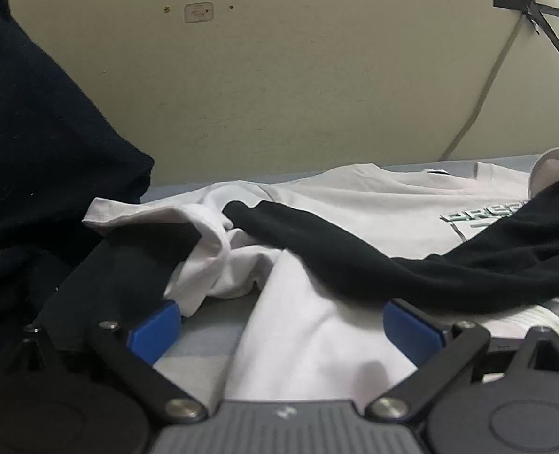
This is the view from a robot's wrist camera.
> What's the distance from my viewpoint to pixel <13, 200>?
approx. 20.6 cm
> What's the distance from my viewpoint to pixel <386, 131>?
approx. 49.7 cm
> What's the distance from my viewpoint to pixel <117, 429>?
approx. 5.1 cm
> What's the distance from my viewpoint to pixel <328, 60>?
approx. 43.8 cm
> What's the distance from my viewpoint to pixel <353, 84>?
approx. 45.9 cm
> What's the distance from my viewpoint to pixel <360, 22>?
approx. 41.7 cm
